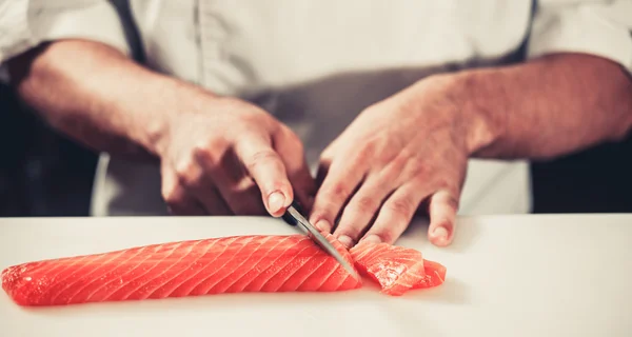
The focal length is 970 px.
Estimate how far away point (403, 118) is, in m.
0.92
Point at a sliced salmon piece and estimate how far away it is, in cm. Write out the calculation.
Location: (396, 268)
Opposite edges: (351, 255), (443, 279)
Size in the image = √((443 - 351)² + (279 - 255)²) = 95 px
Physical size ≈ 7.4 cm
Depth = focal length × physical size / size in the image = 970 × 7.4 / 95 = 75.6 cm
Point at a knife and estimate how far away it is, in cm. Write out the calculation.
Location: (315, 235)
Opposite edges: (288, 207), (358, 277)
Size in the image = √((358 - 288)² + (277 - 207)²) = 99 px
Physical size ≈ 8.1 cm
Depth = focal length × physical size / size in the image = 970 × 8.1 / 99 = 79.4 cm
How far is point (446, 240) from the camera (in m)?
0.81
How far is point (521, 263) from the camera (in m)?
0.80
